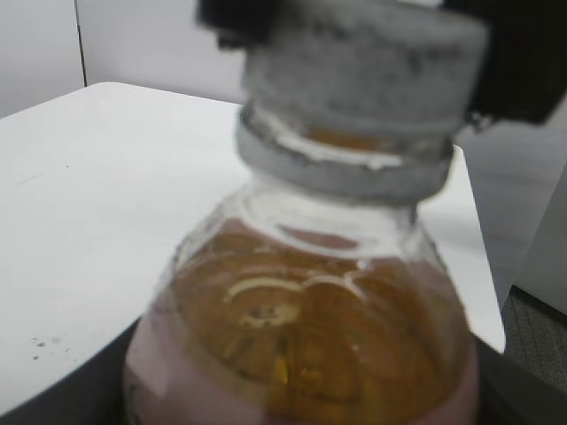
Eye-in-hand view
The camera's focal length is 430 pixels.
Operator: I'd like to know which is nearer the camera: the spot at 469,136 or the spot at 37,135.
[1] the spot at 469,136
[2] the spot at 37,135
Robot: 2
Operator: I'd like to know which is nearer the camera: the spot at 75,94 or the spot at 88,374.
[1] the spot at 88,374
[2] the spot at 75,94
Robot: 1
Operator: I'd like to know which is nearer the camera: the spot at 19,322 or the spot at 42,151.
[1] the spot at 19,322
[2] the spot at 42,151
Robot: 1
